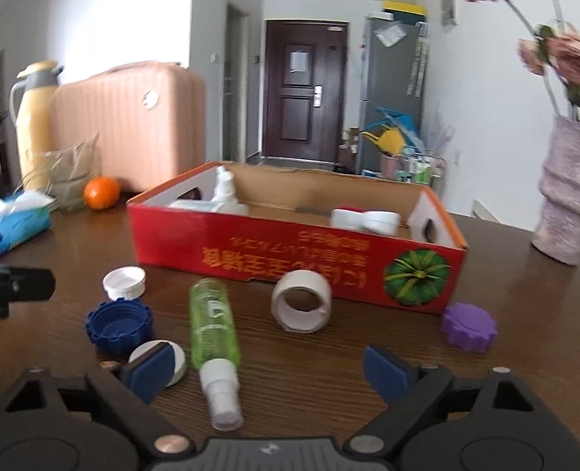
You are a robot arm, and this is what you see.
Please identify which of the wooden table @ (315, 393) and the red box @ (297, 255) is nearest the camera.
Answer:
the wooden table
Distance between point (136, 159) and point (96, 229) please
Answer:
16 cm
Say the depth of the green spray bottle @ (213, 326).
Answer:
21 cm
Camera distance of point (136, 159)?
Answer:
53 cm
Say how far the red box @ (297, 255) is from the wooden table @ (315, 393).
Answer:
13 cm
